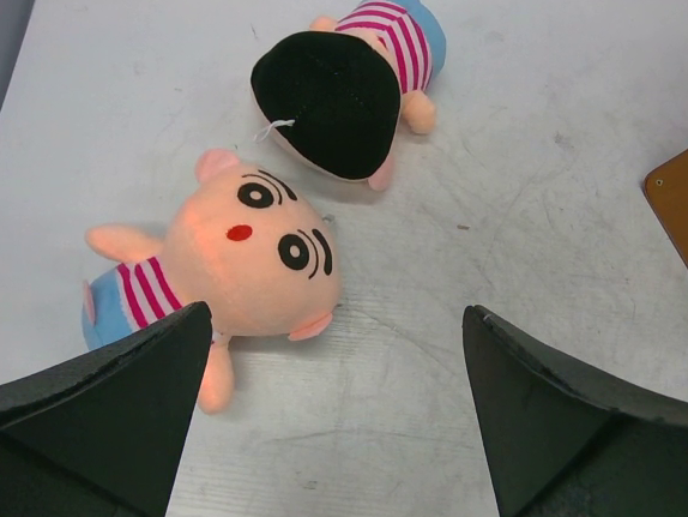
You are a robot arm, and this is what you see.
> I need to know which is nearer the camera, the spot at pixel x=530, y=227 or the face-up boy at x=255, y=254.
the face-up boy at x=255, y=254
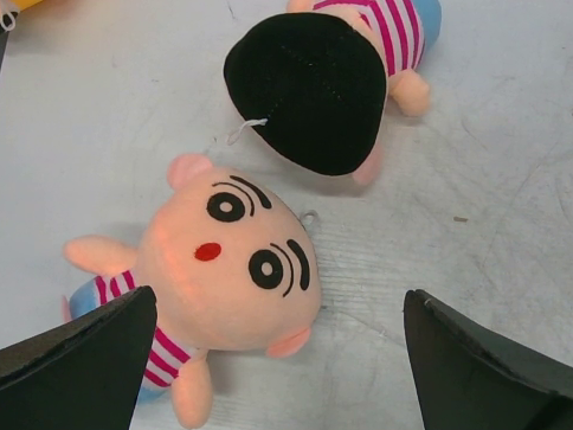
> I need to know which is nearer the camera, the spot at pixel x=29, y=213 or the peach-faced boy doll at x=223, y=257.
the peach-faced boy doll at x=223, y=257
